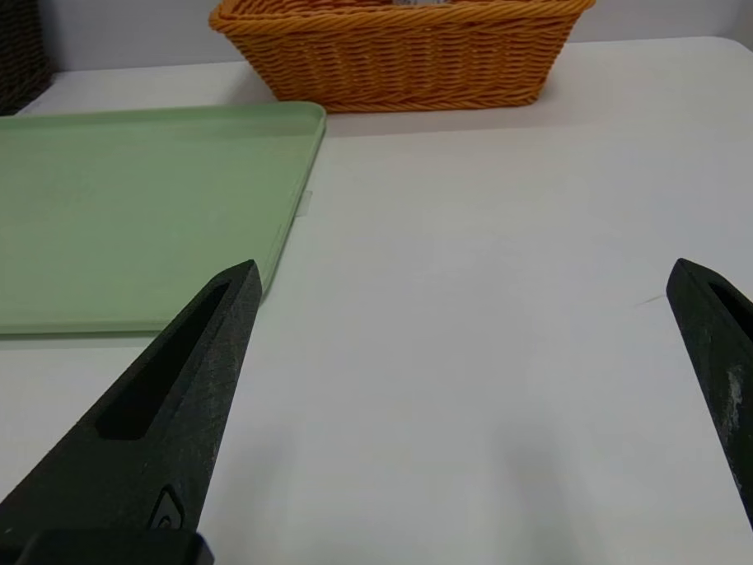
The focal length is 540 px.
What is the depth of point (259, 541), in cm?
18.9
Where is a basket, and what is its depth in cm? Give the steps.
Pixel: (348, 54)
Endpoints: (245, 56), (556, 56)
Apparent size = 556 - 245 = 311 px
Physical size ≈ 24.4 cm
Depth = focal length * physical size / apparent size = 540 * 24.4 / 311 = 42.4 cm
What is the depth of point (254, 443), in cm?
22.0
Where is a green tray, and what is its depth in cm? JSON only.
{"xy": [69, 219], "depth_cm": 35.5}
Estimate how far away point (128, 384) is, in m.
0.082
